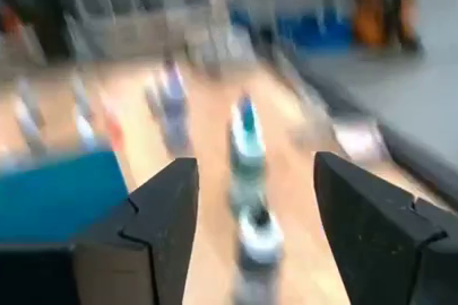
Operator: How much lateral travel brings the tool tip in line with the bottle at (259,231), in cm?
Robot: Right by 1.6 centimetres
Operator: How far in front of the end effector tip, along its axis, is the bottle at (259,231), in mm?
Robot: 115 millimetres
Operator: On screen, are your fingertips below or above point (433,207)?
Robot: Above
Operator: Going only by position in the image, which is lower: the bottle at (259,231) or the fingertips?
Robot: The bottle at (259,231)
